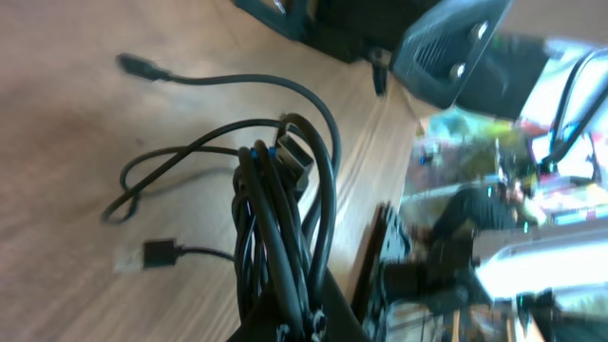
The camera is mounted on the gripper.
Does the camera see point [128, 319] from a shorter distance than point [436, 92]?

nope

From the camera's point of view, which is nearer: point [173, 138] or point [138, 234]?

point [138, 234]

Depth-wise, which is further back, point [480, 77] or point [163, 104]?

point [163, 104]

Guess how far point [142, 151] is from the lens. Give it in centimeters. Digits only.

25.6

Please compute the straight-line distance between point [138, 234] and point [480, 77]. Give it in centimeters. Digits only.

29.7

